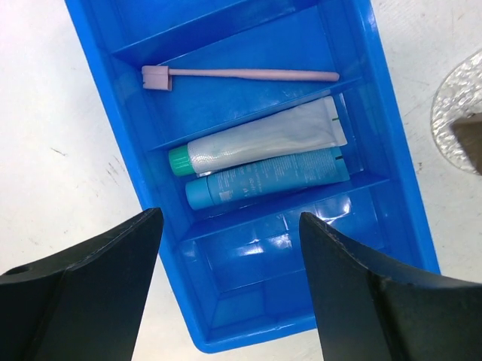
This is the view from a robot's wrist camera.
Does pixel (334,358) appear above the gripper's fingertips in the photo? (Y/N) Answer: N.
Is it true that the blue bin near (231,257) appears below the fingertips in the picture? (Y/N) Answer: Y.
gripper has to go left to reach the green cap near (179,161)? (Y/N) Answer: Y
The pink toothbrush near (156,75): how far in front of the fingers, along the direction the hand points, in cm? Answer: I'd say 17.0 centimetres.
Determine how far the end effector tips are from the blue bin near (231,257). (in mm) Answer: Something like 173 millimetres.
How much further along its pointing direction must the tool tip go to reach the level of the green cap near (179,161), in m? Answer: About 0.104 metres, forward only.
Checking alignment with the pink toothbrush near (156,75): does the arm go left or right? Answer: Left.
